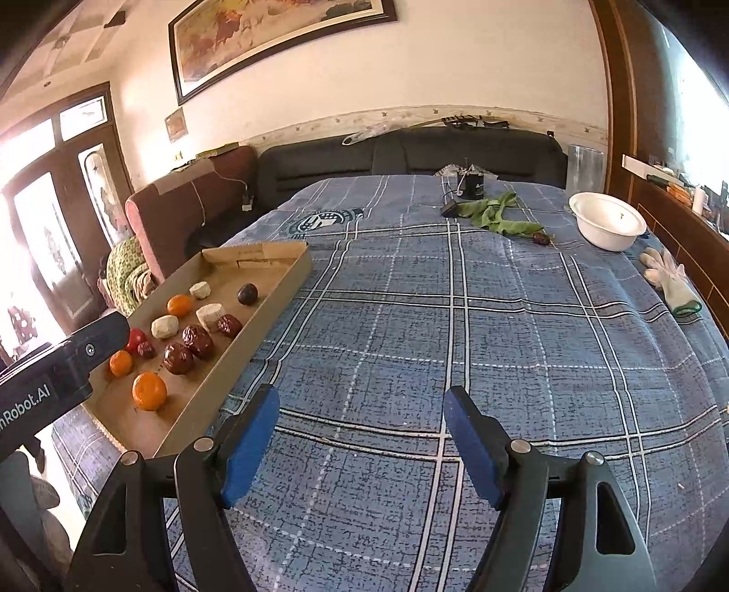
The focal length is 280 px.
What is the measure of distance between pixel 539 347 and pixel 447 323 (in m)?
0.090

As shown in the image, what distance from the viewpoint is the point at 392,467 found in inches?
6.20

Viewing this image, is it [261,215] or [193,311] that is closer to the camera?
[193,311]

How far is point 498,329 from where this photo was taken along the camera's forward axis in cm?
23.5

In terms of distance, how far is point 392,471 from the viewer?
15.5 centimetres

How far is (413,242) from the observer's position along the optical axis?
377 millimetres

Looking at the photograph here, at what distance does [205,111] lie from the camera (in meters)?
1.562

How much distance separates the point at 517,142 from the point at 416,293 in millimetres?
1278

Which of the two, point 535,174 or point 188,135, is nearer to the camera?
point 535,174

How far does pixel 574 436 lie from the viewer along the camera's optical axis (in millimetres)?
141

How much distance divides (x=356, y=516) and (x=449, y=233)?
1.193ft

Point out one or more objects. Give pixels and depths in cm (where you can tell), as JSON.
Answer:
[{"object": "white bowl", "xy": [608, 221]}, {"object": "small dark cup", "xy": [474, 186], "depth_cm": 49.0}, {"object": "blue plaid cloth", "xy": [455, 328], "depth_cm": 24.4}, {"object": "pale glove", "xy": [670, 273]}]

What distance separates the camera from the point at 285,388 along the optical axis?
0.715ft

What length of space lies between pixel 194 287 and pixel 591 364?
467 mm

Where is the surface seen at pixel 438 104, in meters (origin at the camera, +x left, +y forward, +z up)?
(-0.428, 1.179, 1.153)

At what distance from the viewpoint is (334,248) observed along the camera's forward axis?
39.0 centimetres

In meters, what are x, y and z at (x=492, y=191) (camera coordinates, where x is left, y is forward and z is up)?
(-0.292, 0.527, 0.272)

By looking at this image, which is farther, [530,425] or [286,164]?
[286,164]
